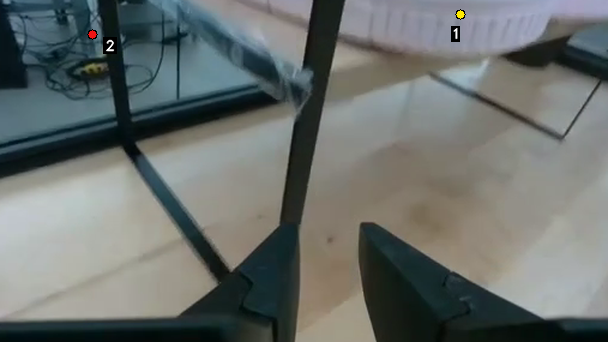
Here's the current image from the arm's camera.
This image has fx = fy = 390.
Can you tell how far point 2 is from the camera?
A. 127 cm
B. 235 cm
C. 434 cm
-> B
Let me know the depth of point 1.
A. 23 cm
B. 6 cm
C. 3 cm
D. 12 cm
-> D
